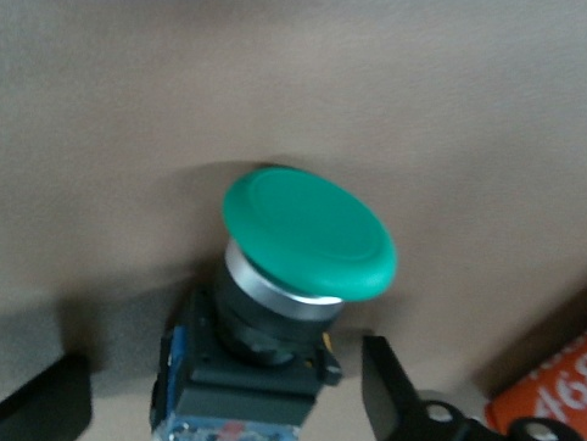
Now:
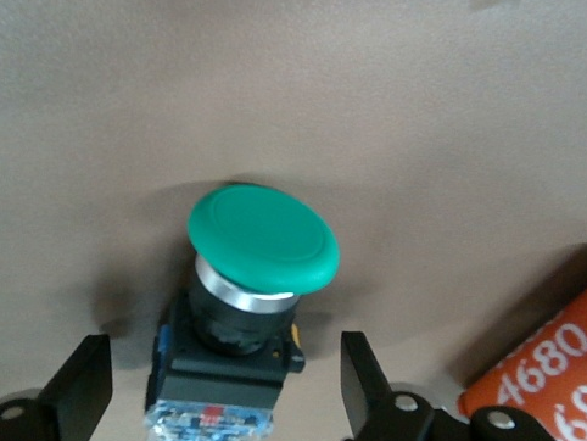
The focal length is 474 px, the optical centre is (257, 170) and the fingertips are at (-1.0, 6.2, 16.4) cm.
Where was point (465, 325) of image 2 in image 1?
[499, 332]
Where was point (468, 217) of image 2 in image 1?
[519, 215]
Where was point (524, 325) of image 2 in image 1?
[558, 334]
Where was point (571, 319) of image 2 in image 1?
out of view
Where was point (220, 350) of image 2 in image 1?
[247, 358]
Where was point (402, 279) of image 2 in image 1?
[439, 280]
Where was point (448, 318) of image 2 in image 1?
[482, 324]
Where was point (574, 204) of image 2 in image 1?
out of view
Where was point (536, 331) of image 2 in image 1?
[575, 341]
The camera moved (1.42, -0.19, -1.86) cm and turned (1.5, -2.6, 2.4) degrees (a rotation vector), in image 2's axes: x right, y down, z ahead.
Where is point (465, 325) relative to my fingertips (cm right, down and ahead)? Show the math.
In image 1: (499, 332)
Lens distortion: small
Corrected for the turn = (499, 332) rotated by (-1.5, 2.6, -2.4) degrees = (536, 339)
Parallax in x = 536 - 465 = 71 px
Pixels from centre = 536 - 257 = 279 px
Depth = (focal length * move right - pixels from centre * move ahead) / parallax = (474 * 1.42 - 279 * (-1.86)) / 71 = (673.08 - (-518.94)) / 71 = 1192.02 / 71 = 16.8 cm
Right of the camera = (x - centre x) * depth / focal length = (465 - 257) * 16.8 / 474 = 7.4 cm
Down from the camera = (y - centre y) * depth / focal length = (325 - 170) * 16.8 / 474 = 5.5 cm
From the fingertips = (right, down, depth) - fingertips = (7.4, 5.5, 16.8) - (-1.0, 6.2, 16.4) = (8.4, -0.7, 0.4) cm
Between the fingers? no
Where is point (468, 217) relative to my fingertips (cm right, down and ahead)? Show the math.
In image 1: (519, 215)
Lens distortion: small
Corrected for the turn = (519, 215) rotated by (-1.5, 2.6, -2.4) degrees = (551, 217)
Parallax in x = 551 - 468 = 83 px
Pixels from centre = 551 - 257 = 294 px
Depth = (focal length * move right - pixels from centre * move ahead) / parallax = (474 * 1.42 - 294 * (-1.86)) / 83 = (673.08 - (-546.84)) / 83 = 1219.92 / 83 = 14.7 cm
Right of the camera = (x - centre x) * depth / focal length = (468 - 257) * 14.7 / 474 = 6.5 cm
Down from the camera = (y - centre y) * depth / focal length = (217 - 170) * 14.7 / 474 = 1.5 cm
From the fingertips = (right, down, depth) - fingertips = (6.5, 1.5, 14.7) - (-1.0, 6.2, 16.4) = (7.5, -4.7, -1.7) cm
Between the fingers? no
